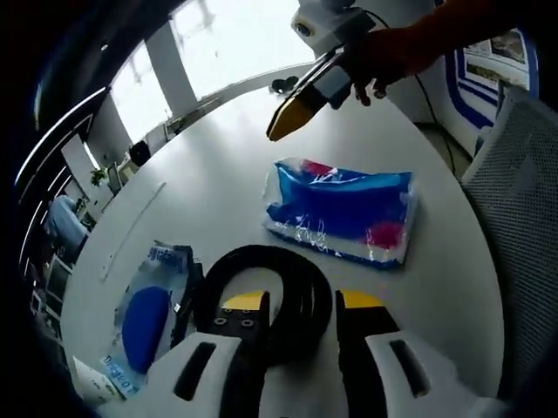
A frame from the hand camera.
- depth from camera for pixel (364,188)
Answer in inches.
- 5.6 in.
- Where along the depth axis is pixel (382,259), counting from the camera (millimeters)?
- About 128 mm.
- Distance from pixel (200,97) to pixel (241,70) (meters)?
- approx 0.775 m
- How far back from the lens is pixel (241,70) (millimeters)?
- About 1755 mm.
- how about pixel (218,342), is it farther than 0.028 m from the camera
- Yes.
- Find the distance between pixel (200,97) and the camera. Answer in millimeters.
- 2041 mm or so.
